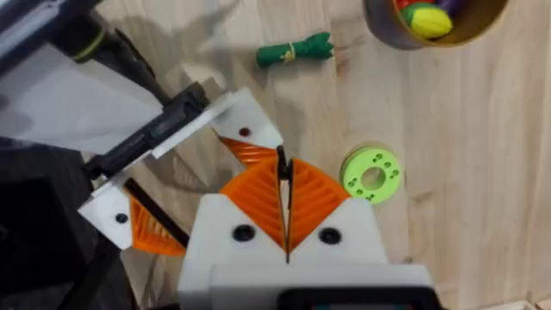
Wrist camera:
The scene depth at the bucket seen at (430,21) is 13.8 inches.
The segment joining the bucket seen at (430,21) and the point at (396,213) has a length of 11.5 inches.
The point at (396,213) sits 20.0 inches from the camera.
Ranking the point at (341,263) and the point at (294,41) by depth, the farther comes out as the point at (294,41).
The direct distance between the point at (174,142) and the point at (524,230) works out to 24.2 inches.
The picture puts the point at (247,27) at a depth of 15.9 inches.
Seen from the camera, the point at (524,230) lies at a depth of 21.7 inches.
